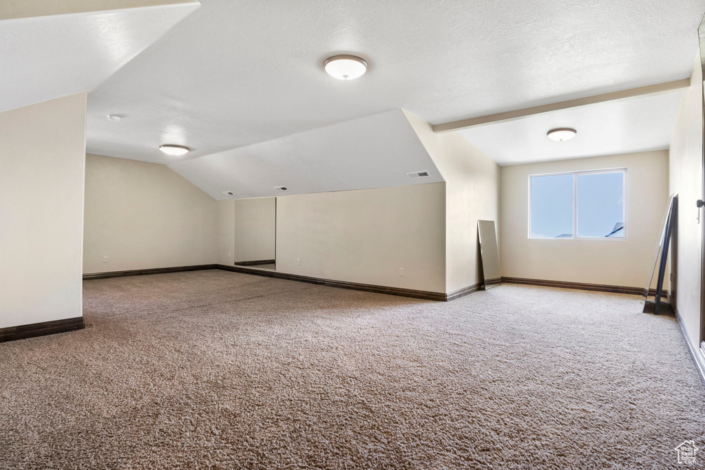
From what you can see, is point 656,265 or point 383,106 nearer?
point 383,106

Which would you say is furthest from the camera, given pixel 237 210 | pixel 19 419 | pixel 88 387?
pixel 237 210

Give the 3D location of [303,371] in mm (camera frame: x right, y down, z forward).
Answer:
(-366, 1013, 2582)

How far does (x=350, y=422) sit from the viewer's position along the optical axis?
6.19 ft

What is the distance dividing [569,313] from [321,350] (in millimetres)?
3409

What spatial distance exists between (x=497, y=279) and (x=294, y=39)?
19.2ft

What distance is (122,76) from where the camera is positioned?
329cm

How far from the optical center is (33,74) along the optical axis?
2.68 m

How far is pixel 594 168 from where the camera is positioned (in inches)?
250

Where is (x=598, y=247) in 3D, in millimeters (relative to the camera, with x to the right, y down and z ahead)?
(4460, 225, 6297)

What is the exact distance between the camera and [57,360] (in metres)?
2.80

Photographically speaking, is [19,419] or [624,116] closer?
[19,419]

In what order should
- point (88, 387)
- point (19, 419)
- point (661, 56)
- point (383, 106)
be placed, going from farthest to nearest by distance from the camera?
point (383, 106) > point (661, 56) > point (88, 387) > point (19, 419)

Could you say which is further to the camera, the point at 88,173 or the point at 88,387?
the point at 88,173

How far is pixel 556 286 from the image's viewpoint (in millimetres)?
6648

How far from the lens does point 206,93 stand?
146 inches

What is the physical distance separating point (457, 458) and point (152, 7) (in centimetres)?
306

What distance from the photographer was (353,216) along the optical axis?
6.20m

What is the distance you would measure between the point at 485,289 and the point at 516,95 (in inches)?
139

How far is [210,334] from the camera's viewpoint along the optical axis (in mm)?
3486

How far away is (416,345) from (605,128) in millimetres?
4073

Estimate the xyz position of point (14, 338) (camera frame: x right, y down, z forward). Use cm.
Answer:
(-321, 99, 330)

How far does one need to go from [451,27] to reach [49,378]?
378 centimetres
